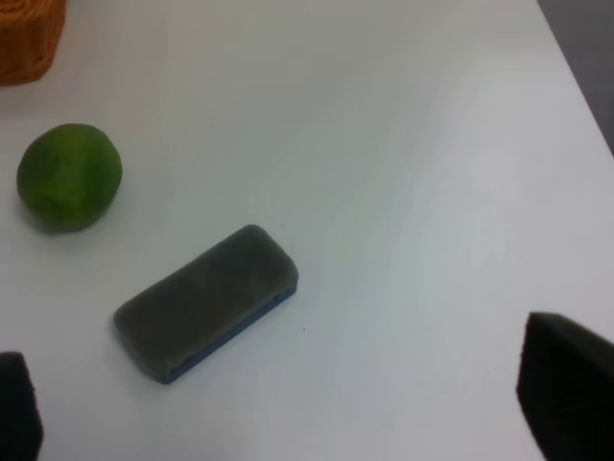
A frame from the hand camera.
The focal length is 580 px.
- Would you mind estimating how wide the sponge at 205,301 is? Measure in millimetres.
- About 52 mm
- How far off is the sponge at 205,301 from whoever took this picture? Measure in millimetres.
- About 332 mm
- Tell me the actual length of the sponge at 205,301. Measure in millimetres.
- About 104 mm
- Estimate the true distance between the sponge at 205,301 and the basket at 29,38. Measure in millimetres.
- About 239 mm
